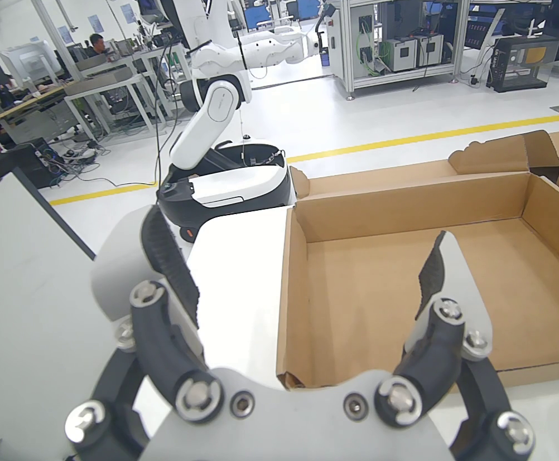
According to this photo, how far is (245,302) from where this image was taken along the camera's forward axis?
0.359m

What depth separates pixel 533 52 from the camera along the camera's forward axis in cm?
210.1

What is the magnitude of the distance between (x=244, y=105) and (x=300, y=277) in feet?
11.093

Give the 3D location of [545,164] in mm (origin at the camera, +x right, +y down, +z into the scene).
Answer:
(355, -88, 313)

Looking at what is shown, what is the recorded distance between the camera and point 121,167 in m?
2.638

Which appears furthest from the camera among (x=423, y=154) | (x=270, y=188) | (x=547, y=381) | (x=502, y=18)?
(x=502, y=18)

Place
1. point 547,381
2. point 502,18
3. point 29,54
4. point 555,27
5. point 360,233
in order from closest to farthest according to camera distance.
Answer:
point 547,381
point 360,233
point 555,27
point 502,18
point 29,54

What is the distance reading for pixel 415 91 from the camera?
2.558m

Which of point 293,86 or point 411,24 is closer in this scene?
point 411,24

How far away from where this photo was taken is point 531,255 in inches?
11.35

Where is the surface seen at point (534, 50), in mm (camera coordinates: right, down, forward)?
(2383, -1685, 2090)

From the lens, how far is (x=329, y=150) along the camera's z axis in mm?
2055

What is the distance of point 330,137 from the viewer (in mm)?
2192

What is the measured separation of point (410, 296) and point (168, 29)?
1190 millimetres

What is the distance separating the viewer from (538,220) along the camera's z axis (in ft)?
0.989

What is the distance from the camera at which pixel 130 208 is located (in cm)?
205.7

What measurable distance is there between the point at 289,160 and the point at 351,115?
889 mm

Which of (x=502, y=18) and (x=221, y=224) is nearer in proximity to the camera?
(x=221, y=224)

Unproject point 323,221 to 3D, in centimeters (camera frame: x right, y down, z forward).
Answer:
(6.2, -1.3, 37.5)

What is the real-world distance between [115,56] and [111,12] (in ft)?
4.840

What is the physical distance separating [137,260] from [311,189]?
1.688 feet

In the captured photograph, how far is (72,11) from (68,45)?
3.214ft

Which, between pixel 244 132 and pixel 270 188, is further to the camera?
pixel 244 132
